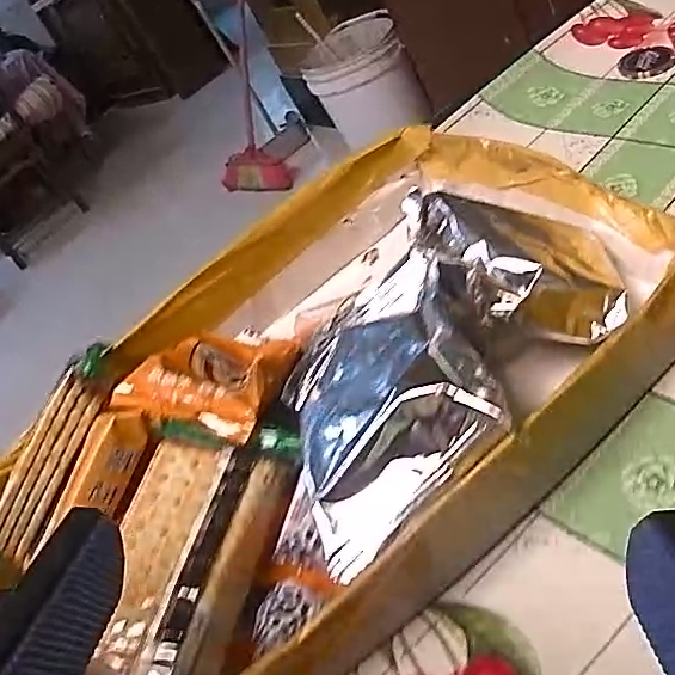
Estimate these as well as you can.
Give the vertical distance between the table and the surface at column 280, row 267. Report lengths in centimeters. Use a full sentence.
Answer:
Measured up from the table, the surface at column 280, row 267 is at 2.7 cm.
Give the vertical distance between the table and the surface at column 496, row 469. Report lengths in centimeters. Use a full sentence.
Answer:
Measured up from the table, the surface at column 496, row 469 is at 3.4 cm.
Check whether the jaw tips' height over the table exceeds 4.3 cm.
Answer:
yes
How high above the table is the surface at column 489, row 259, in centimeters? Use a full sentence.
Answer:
The surface at column 489, row 259 is 5.6 cm above the table.
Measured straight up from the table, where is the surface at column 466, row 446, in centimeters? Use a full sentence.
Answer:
Measured up from the table, the surface at column 466, row 446 is at 4.4 cm.
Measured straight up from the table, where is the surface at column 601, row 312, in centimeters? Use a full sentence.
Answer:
The surface at column 601, row 312 is 2.8 cm above the table.
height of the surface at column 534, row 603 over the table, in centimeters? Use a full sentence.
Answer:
The surface at column 534, row 603 is 0.0 cm above the table.
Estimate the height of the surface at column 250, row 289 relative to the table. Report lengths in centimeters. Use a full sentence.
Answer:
Relative to the table, the height of the surface at column 250, row 289 is 2.7 cm.
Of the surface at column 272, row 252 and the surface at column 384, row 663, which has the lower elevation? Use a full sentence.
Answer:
Of the surface at column 272, row 252 and the surface at column 384, row 663, the surface at column 384, row 663 is lower.
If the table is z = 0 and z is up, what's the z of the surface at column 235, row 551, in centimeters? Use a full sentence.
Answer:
Relative to the table, the height of the surface at column 235, row 551 is 3.8 cm.
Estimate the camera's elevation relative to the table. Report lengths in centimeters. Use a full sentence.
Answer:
The lens's height over the table is 20.0 cm.
